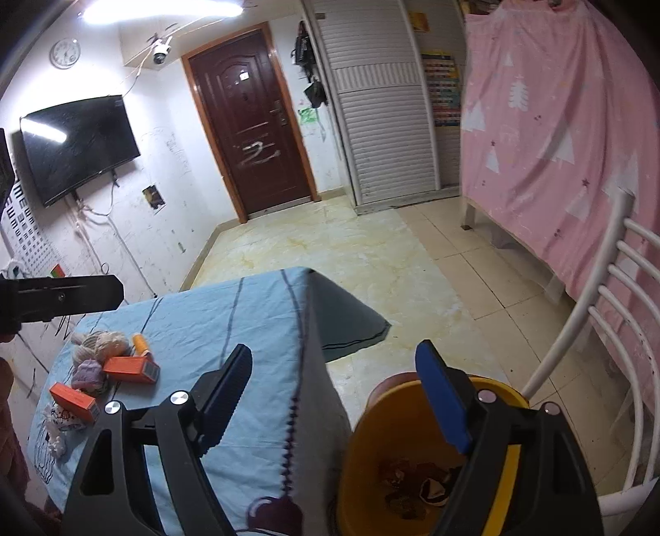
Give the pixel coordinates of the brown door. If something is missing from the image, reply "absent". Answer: (252, 132)
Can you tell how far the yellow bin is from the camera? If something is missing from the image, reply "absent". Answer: 0.28 meters
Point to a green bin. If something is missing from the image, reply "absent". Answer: absent
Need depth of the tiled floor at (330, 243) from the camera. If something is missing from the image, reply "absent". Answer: 1.84 meters
